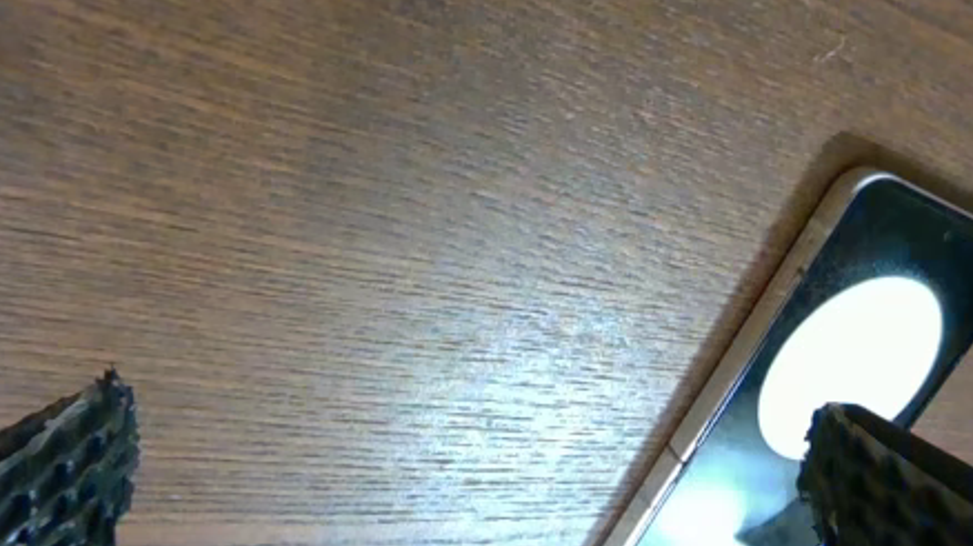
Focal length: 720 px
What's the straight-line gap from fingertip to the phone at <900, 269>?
133 mm.
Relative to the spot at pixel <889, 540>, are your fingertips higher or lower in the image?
Higher.
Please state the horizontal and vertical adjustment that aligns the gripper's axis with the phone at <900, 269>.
103 mm to the right, 26 mm down.
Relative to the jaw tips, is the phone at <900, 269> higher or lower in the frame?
Higher.
